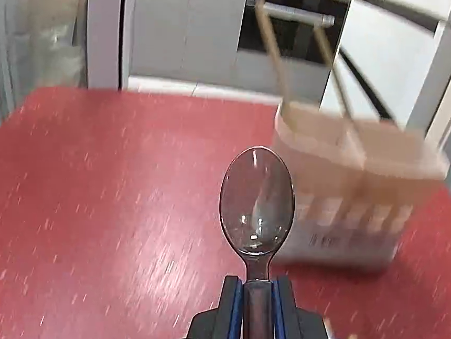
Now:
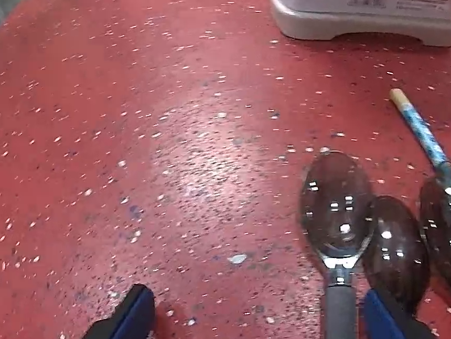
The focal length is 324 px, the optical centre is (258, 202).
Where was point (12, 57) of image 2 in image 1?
[28, 169]
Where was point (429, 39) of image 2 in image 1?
[367, 268]
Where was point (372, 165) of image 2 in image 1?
out of view
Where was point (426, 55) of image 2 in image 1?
[360, 280]
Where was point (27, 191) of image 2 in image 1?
[51, 337]
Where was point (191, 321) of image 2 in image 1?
out of view
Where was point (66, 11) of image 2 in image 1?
[81, 136]
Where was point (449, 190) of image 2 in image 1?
out of view
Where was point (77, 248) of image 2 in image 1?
out of view
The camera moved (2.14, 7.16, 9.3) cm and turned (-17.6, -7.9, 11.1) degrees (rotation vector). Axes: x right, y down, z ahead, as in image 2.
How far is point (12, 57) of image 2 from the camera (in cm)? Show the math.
Match in image 1: (28, 169)
Lens distortion: too large to triangulate
Estimated depth ≈ 26.4 cm
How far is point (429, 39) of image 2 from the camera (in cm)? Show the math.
Match in image 1: (367, 268)
Lens distortion: too large to triangulate
Estimated depth ≈ 20.7 cm
